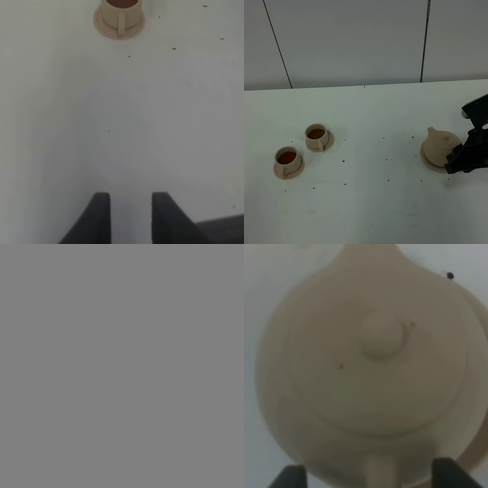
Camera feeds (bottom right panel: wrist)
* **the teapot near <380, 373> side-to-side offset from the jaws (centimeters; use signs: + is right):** 1
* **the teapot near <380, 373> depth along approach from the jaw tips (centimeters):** 5
